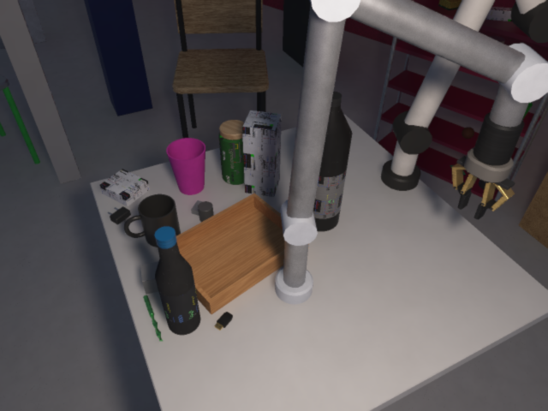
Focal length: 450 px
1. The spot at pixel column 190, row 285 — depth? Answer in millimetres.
727mm
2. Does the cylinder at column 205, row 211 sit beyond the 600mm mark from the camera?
yes
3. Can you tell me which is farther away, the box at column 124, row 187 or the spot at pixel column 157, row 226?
the box at column 124, row 187
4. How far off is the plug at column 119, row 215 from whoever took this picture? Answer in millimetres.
993mm
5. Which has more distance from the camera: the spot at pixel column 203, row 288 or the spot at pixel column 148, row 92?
the spot at pixel column 148, row 92
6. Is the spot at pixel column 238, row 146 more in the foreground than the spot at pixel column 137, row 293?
no
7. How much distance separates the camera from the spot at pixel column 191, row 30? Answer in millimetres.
2220mm
